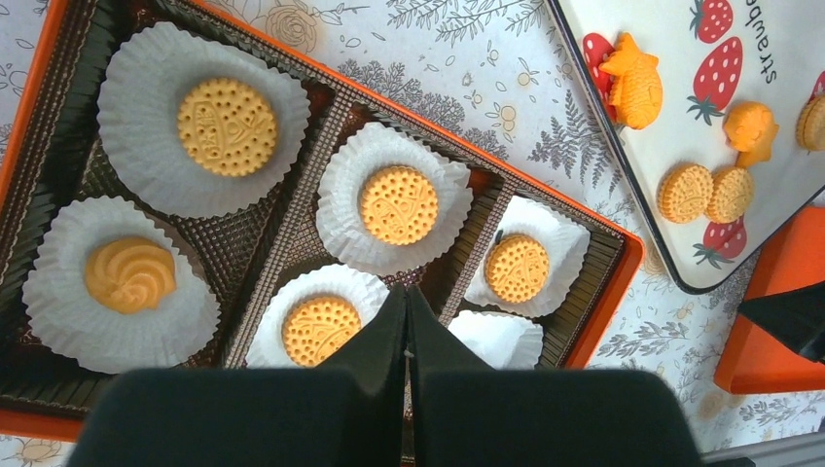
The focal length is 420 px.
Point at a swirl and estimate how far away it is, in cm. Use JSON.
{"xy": [129, 273], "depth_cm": 21.0}
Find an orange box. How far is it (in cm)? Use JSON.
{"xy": [623, 263], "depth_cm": 27.6}
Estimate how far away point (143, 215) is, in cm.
20.6
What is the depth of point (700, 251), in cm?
36.9
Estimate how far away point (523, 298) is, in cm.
30.2
